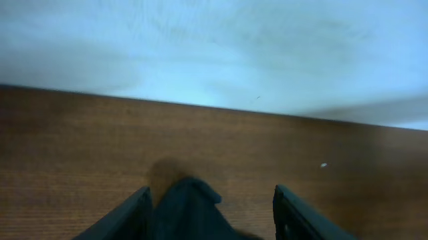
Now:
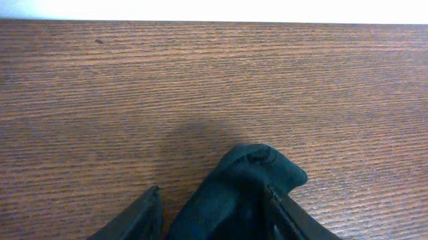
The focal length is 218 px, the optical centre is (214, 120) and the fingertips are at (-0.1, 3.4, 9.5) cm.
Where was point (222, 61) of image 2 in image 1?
[191, 130]
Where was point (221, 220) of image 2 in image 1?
[178, 210]
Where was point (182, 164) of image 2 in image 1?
[162, 181]
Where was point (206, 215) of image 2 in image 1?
[170, 207]
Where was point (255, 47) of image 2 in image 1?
[211, 123]
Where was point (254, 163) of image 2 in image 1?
[194, 186]
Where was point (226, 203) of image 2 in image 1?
[180, 203]
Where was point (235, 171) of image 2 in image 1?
[187, 188]
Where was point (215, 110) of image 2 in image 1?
[183, 156]
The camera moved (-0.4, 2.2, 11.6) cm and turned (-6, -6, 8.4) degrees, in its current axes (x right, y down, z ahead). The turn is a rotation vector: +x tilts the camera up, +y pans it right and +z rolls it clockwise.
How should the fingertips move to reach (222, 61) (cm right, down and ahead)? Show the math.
Same point in image 1: (191, 130)
Lens distortion: small
Without the rotation = (191, 130) rotated by (6, 6, -8.4) degrees = (214, 109)
Parallax in y = 109 - 61 = 48 px
Pixels from centre = 109 - 120 = -11 px
Depth = (focal length * move down - pixels from centre * move ahead) / parallax = (218 * 2.2 - (-11) * 11.6) / 48 = (479.6 - (-127.6)) / 48 = 607.2 / 48 = 12.7 cm
Right of the camera = (x - centre x) * depth / focal length = (222 - 214) * 12.7 / 218 = 0.5 cm
Down from the camera = (y - centre y) * depth / focal length = (61 - 120) * 12.7 / 218 = -3.4 cm
Offset = (right, down, depth) - fingertips = (0.5, -3.4, 12.7) - (-0.1, 3.4, 9.5) = (0.6, -6.8, 3.2) cm
Between the fingers? no
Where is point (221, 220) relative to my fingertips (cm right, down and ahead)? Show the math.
Same point in image 1: (178, 210)
Lens distortion: small, but there's too little parallax to triangulate reliably
Depth by eye ≈ 9.2 cm
Right of the camera = (x - centre x) * depth / focal length = (221 - 214) * 9.2 / 218 = 0.3 cm
Down from the camera = (y - centre y) * depth / focal length = (220 - 120) * 9.2 / 218 = 4.2 cm
Offset = (right, down, depth) - fingertips = (0.3, 4.2, 9.2) - (-0.1, 3.4, 9.5) = (0.4, 0.8, -0.3) cm
Between the fingers? yes
